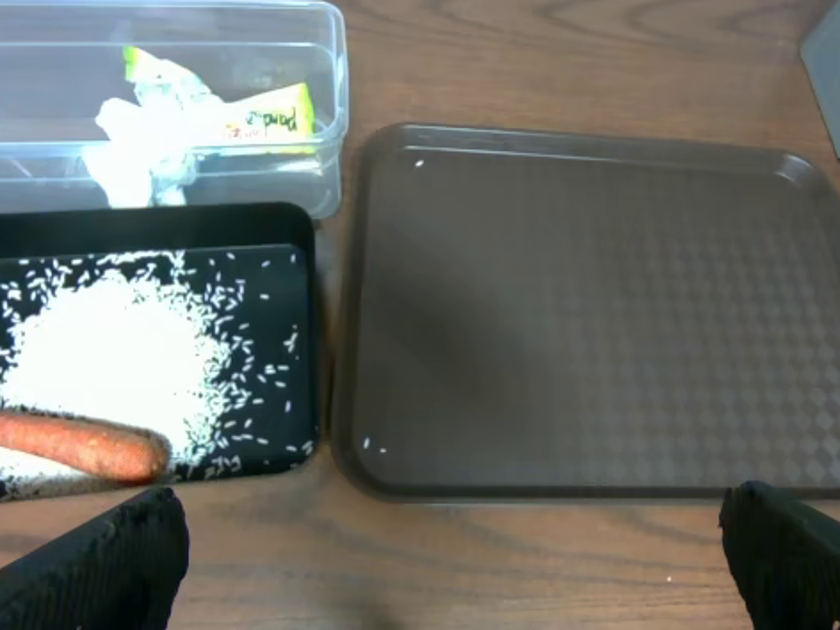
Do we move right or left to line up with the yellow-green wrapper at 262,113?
left
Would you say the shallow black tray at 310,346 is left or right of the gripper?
left
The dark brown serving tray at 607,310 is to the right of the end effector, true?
yes
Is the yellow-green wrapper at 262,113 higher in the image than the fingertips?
yes
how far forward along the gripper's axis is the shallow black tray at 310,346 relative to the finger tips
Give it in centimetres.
~27 centimetres
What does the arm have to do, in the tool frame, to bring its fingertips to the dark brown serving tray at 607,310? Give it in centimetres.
right 12 centimetres, down 12 centimetres, forward 32 centimetres
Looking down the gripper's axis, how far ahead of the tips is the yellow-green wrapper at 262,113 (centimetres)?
~41 centimetres
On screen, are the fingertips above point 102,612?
yes
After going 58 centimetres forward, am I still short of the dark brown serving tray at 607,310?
no
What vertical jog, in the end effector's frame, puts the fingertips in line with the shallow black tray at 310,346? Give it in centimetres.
down 12 centimetres
